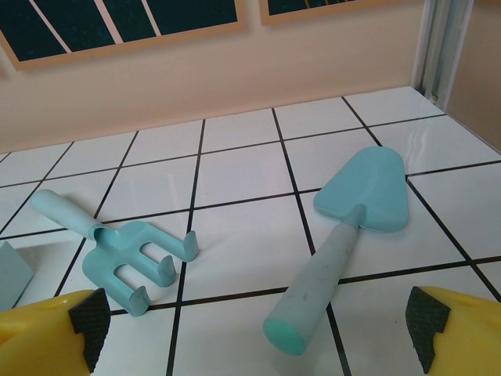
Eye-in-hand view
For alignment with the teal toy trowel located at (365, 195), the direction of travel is right.
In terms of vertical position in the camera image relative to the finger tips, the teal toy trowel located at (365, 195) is further up.
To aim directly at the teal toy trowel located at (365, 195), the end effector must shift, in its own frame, down.
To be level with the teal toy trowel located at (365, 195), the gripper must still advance 156 millimeters.
